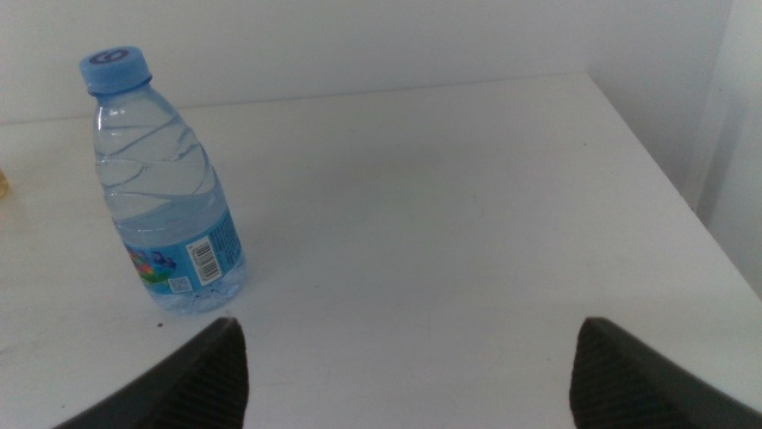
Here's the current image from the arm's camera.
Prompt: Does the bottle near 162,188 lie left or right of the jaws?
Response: left

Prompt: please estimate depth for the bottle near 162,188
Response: ~11.9 inches

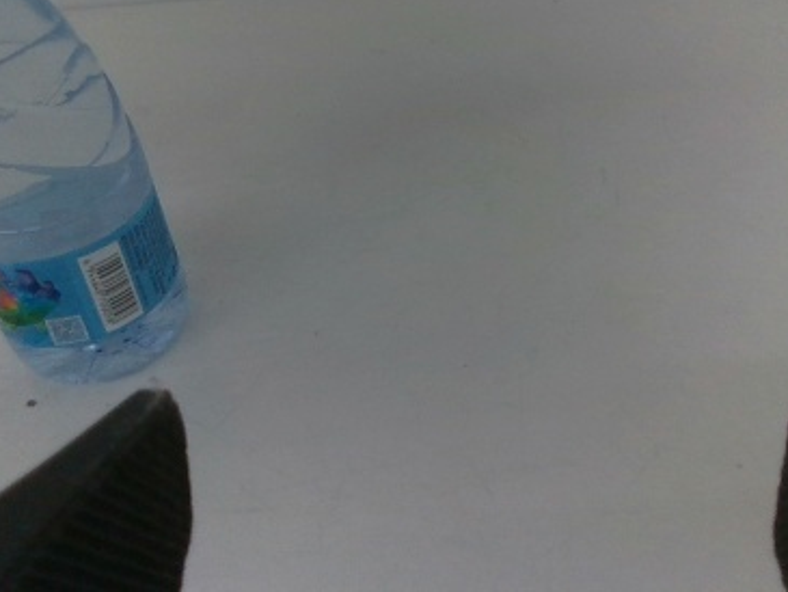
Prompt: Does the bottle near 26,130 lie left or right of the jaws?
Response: left

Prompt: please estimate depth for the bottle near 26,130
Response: ~11.7 inches

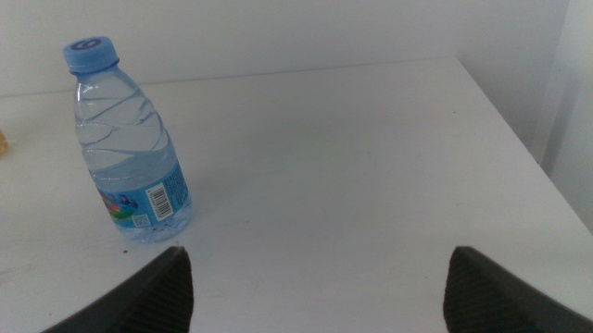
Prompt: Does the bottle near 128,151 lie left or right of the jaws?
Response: left

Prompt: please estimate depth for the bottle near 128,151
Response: ~12.0 inches

